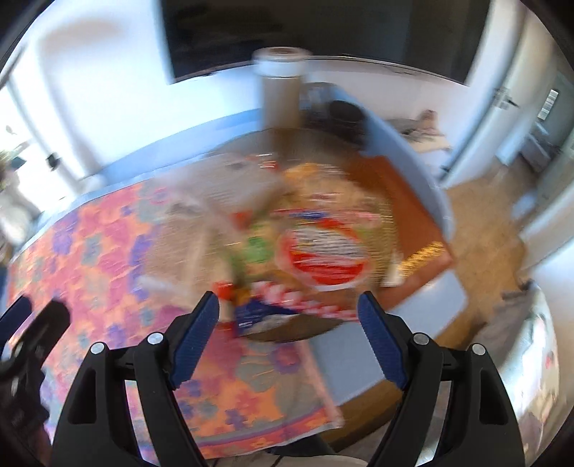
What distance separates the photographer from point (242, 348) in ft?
0.792

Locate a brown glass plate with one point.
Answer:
(385, 239)

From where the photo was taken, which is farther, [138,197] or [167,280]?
[138,197]

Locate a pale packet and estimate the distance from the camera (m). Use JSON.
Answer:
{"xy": [187, 244], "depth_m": 0.199}

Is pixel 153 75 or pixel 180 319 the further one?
pixel 153 75

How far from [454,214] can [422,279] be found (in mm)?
1518

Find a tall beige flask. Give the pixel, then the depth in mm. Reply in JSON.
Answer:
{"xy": [280, 90], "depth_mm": 251}

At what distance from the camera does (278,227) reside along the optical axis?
0.663 feet

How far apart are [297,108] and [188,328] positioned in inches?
12.46

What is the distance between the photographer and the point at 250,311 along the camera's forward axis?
7.36 inches

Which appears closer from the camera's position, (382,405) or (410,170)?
(410,170)

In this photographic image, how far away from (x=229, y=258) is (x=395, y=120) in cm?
81.7

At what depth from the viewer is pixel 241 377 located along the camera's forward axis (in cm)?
22.4

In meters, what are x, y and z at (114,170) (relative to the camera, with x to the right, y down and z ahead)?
(-0.400, -0.155, 0.384)

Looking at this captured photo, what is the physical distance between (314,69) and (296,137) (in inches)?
12.07

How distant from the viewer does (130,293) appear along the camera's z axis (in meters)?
0.263

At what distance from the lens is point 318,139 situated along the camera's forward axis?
11.23 inches

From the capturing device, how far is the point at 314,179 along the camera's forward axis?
0.259m

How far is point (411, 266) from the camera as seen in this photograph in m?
0.276

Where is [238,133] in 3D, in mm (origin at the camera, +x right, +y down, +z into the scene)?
(-105, -223, 434)
